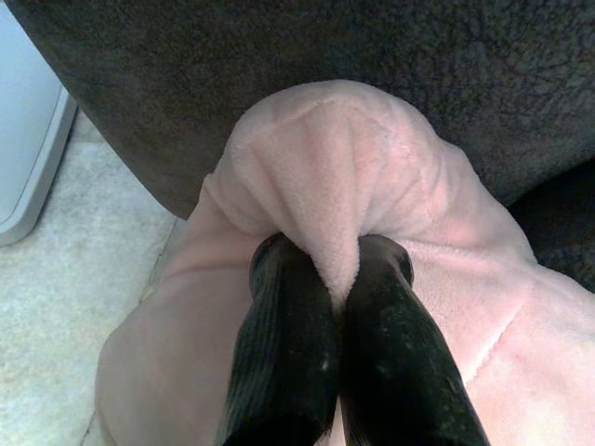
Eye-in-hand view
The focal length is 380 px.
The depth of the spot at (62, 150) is 0.365 m.
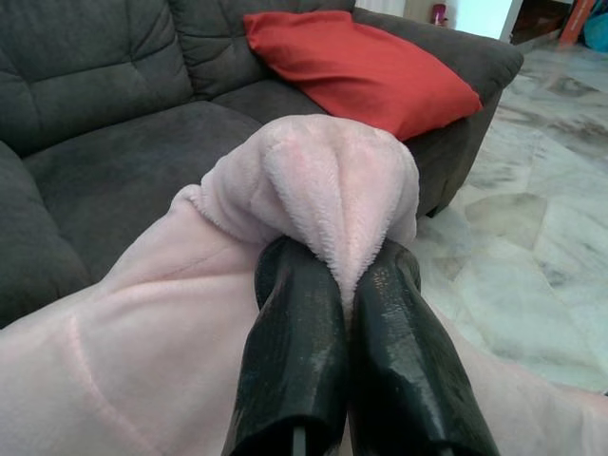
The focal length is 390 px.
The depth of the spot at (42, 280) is 0.446 m.
